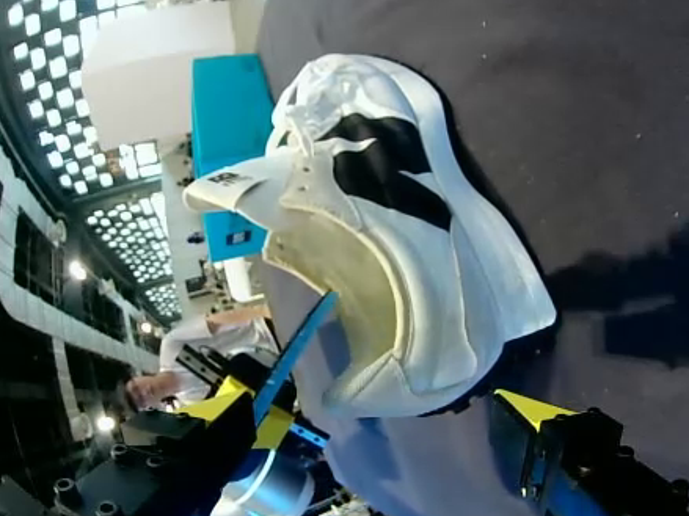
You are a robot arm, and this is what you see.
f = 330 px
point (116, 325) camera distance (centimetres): 619
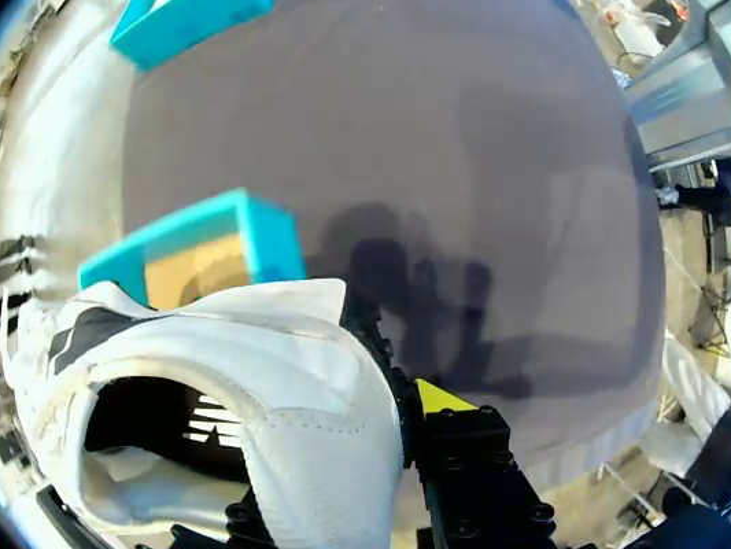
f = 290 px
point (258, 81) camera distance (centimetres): 35
